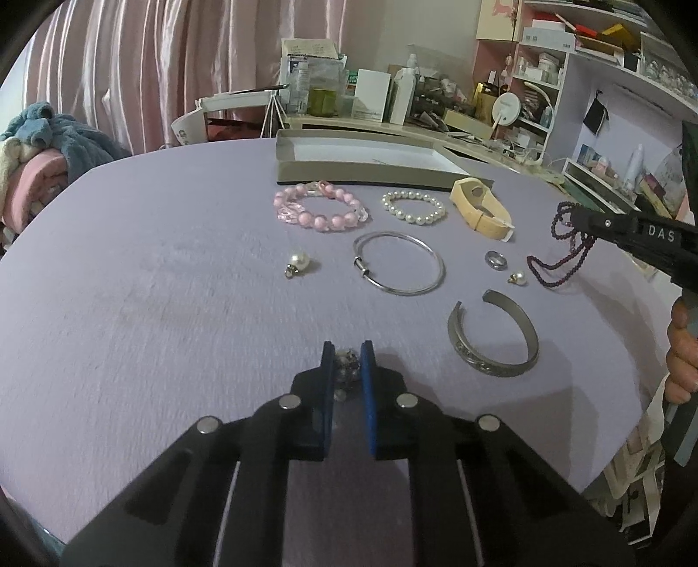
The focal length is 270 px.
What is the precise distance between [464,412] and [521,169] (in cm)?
94.5

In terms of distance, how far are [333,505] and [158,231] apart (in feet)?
0.791

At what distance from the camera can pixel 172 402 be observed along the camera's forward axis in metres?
0.098

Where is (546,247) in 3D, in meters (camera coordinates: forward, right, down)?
(0.267, 0.248, -0.047)

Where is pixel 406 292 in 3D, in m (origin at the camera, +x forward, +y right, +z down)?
(0.171, 0.038, 0.005)

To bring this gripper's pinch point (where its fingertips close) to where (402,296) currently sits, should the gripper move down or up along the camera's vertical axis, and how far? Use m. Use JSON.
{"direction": "up", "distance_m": 0.027}

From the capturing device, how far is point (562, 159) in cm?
73.3

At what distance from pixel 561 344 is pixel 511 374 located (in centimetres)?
7.0

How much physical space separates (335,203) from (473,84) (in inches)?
53.50

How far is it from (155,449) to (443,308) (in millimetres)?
182

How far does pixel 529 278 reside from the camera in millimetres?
210

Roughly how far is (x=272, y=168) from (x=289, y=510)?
1.137 ft

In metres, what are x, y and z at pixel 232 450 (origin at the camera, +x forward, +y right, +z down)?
(0.062, -0.034, 0.048)

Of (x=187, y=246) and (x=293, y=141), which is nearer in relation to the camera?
(x=187, y=246)

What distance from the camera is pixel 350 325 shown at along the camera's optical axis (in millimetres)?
149

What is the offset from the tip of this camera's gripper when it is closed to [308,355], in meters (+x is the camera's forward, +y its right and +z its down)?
(0.001, -0.020, 0.001)

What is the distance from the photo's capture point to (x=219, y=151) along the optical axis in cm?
37.1

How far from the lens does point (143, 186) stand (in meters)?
0.265

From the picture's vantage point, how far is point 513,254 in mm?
234

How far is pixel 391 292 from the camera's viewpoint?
17.1cm

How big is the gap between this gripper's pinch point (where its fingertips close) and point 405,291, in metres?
0.064

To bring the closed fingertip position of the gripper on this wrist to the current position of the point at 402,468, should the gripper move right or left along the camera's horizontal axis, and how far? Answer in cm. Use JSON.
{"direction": "right", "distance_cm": 2.3}

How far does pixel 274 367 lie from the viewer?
0.124 meters

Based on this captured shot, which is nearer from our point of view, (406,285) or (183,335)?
(183,335)

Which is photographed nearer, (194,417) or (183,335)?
(194,417)

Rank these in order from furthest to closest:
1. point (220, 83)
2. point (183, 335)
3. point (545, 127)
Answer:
point (220, 83) > point (545, 127) > point (183, 335)

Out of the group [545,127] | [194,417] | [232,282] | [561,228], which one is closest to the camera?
[194,417]
